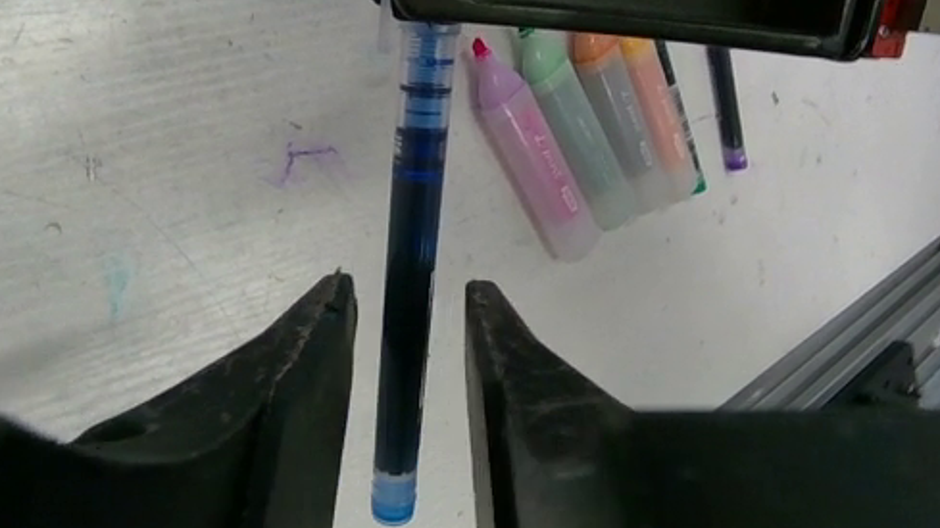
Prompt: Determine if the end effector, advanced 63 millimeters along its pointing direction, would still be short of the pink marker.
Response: Yes

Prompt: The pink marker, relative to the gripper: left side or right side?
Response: right

